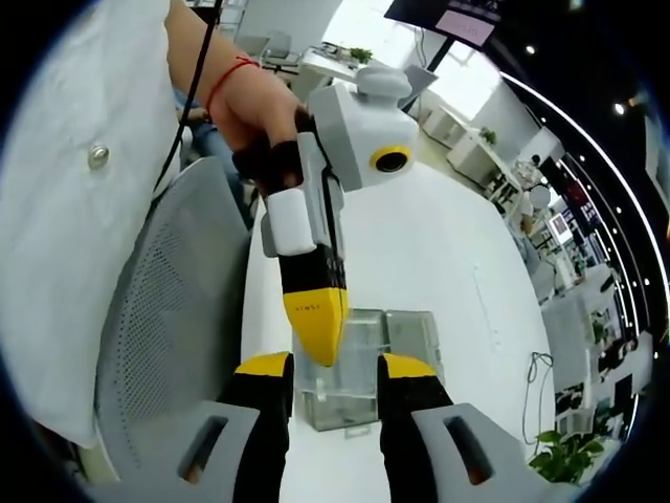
Prompt: Tell me the distance from the viewpoint to pixel (369, 138). [centimetres] Use a full sentence.
Response: In camera coordinates, pixel (369, 138) has a depth of 11.6 centimeters.

Prompt: What's the depth of pixel (179, 306) in this frame in centimetres? Use a full sentence.
Response: The depth of pixel (179, 306) is 18.9 centimeters.

Prompt: Report the depth value at pixel (495, 361). [centimetres] Use a full sentence.
Response: The range from the camera to pixel (495, 361) is 41.3 centimeters.

Prompt: Estimate the camera's range to pixel (376, 203). [centimetres] Use a full sentence.
Response: The camera sees pixel (376, 203) at a depth of 51.9 centimeters.

